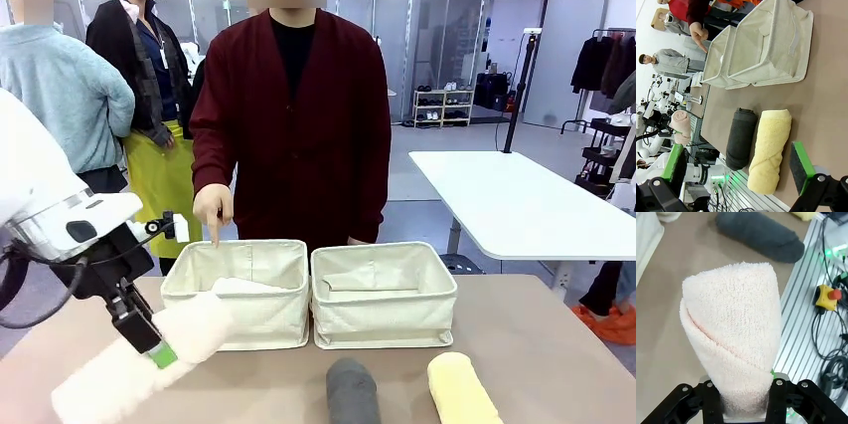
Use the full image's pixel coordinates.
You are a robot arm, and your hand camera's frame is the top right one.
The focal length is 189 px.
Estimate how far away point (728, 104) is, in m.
0.941
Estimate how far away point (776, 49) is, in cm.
42.8
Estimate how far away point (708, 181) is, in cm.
102.6
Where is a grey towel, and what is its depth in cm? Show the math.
Position in the image: (741, 138)
Edge pixels: (733, 170), (747, 109)
Span in pixels = sqrt((747 - 733)^2 + (170 - 109)^2) = 63 px
Physical span ≈ 21.3 cm
Depth = focal length * physical span / span in pixels = 189 * 21.3 / 63 = 63.9 cm
